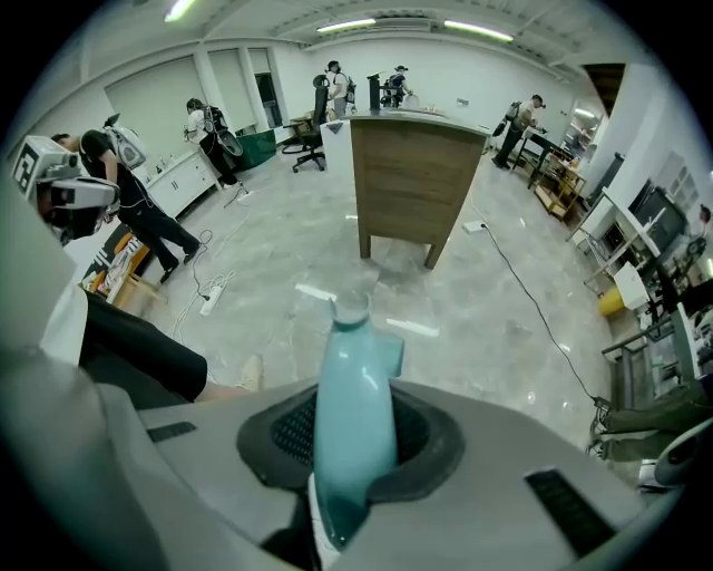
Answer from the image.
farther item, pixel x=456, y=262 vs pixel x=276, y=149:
Pixel x=276, y=149
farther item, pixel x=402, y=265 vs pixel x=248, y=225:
Pixel x=248, y=225
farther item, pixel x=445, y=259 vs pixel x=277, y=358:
Pixel x=445, y=259
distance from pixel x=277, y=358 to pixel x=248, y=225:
49 inches
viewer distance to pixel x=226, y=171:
68 inches
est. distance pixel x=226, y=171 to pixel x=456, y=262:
118 inches
